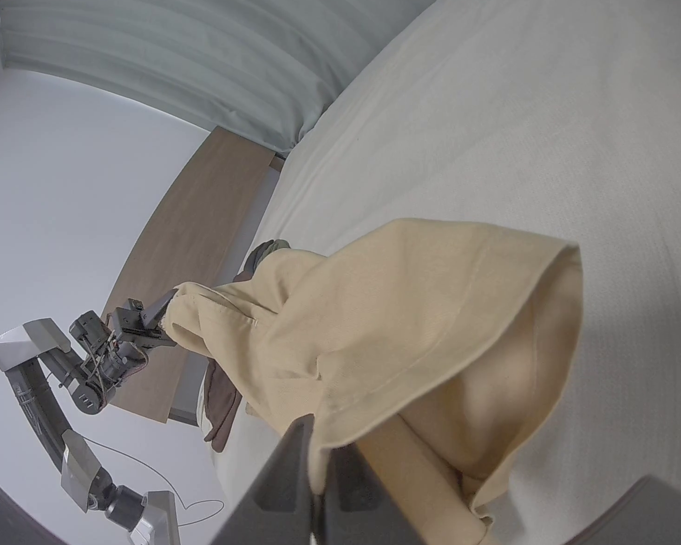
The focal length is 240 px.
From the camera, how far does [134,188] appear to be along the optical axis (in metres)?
0.909

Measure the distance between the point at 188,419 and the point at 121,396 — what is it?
0.287m

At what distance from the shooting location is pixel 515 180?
154 mm

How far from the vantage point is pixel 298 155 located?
106.0 cm

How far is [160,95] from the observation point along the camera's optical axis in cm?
95.6

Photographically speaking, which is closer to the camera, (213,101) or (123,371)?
(123,371)

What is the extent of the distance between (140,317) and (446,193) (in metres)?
0.442

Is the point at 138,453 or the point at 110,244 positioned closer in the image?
the point at 138,453

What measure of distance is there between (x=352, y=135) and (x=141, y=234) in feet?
3.148

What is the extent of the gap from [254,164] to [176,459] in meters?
1.485

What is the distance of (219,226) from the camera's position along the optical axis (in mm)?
1054

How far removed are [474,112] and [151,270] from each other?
3.702 feet

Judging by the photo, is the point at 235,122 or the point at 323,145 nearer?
the point at 323,145

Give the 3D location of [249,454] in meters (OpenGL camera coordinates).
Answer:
(-0.140, -0.288, -0.301)

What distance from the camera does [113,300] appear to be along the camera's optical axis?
2.332 ft

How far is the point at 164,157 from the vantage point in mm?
1029

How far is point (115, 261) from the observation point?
2.597 ft

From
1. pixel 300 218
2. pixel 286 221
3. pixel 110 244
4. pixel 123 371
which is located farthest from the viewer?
pixel 110 244

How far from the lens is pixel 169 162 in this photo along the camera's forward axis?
103.7cm

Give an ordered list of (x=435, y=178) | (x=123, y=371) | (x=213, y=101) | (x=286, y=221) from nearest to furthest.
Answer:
(x=435, y=178) → (x=123, y=371) → (x=286, y=221) → (x=213, y=101)

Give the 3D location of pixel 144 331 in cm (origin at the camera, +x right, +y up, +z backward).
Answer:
(-29.4, -8.6, -28.5)

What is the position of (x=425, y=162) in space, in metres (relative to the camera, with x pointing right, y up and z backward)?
(0.097, 0.123, -0.256)

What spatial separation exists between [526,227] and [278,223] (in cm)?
68.9
